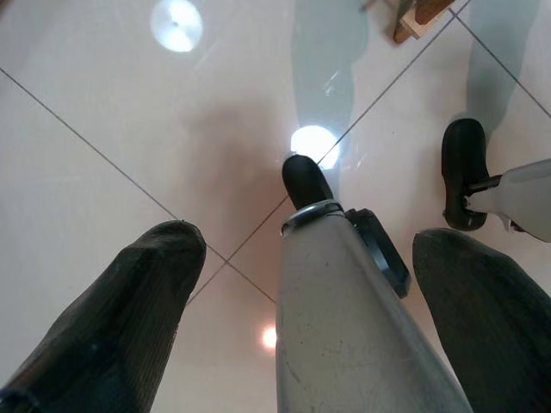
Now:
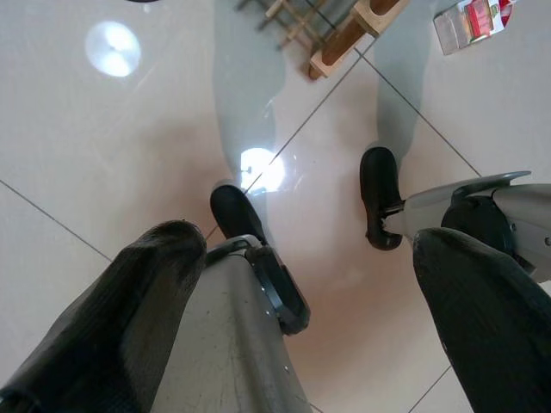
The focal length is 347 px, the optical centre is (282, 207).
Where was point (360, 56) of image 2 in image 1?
[453, 16]
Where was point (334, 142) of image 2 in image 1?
[416, 112]
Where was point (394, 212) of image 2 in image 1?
[482, 188]
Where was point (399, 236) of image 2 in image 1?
[484, 215]
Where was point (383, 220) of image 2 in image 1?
[467, 198]
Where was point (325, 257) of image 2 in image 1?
[397, 235]
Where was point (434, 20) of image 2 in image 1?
out of view
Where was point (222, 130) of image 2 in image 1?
[298, 97]
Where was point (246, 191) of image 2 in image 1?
[319, 162]
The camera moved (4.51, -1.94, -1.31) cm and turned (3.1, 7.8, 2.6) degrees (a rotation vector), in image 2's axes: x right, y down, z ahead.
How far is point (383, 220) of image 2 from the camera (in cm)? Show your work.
In image 1: (467, 198)
Lens distortion: small
Without the rotation = (467, 198) rotated by (-3.1, -7.8, -2.6) degrees = (410, 210)
Shift in x = 410 - 383 = 27 px
Pixels from centre = 410 - 282 = 128 px
Depth = (focal length * move right - pixels from centre * move ahead) / shift = (347 * 4.51 - 128 * (-1.31)) / 27 = (1564.97 - (-167.68)) / 27 = 1732.65 / 27 = 64.2 cm
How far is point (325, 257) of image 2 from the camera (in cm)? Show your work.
In image 1: (397, 235)
Lens distortion: small
Without the rotation = (397, 235) rotated by (-3.1, -7.8, -2.6) degrees = (349, 249)
Shift in x = 349 - 325 = 24 px
Pixels from centre = 349 - 282 = 67 px
Depth = (focal length * move right - pixels from centre * move ahead) / shift = (347 * 4.51 - 67 * (-1.31)) / 24 = (1564.97 - (-87.77)) / 24 = 1652.74 / 24 = 68.9 cm
